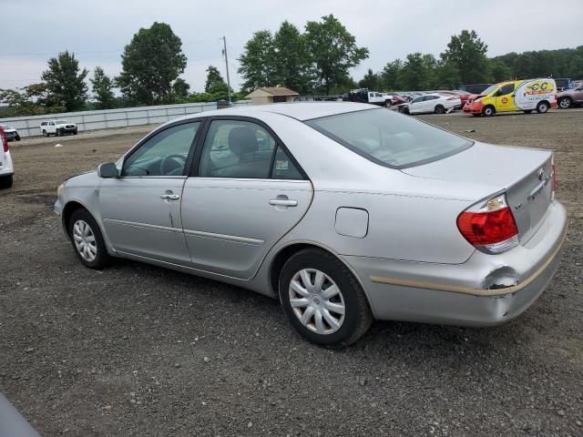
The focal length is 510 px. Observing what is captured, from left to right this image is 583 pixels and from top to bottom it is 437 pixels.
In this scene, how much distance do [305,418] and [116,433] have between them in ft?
3.23

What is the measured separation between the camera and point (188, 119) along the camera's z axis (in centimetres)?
417

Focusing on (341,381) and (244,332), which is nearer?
(341,381)

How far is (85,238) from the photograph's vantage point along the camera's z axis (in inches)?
199

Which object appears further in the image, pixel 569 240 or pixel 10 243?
pixel 10 243

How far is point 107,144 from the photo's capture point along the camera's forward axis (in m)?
25.5

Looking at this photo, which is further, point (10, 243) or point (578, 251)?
point (10, 243)

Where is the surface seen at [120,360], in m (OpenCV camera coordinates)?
(-1.12, 0.93, 3.36)

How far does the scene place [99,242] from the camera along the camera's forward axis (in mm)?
4891

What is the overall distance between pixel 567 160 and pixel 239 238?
8.51 metres

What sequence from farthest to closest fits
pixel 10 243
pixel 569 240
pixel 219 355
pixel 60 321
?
pixel 10 243 → pixel 569 240 → pixel 60 321 → pixel 219 355

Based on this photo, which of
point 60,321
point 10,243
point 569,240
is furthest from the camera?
point 10,243

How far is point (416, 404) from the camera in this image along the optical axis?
271 cm

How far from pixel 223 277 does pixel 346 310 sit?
1137 mm

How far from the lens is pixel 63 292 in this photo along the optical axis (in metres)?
4.61

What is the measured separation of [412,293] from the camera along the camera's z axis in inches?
111

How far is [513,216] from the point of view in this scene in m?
2.71

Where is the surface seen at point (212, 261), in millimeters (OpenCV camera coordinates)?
(-590, 324, 3840)

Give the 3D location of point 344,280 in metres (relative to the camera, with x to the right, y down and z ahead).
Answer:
(0.31, 0.37, 3.03)

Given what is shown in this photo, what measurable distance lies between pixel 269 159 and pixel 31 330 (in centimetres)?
225

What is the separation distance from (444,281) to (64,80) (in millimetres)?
79843

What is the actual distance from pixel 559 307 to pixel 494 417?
1433 mm

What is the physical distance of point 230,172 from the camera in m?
3.71
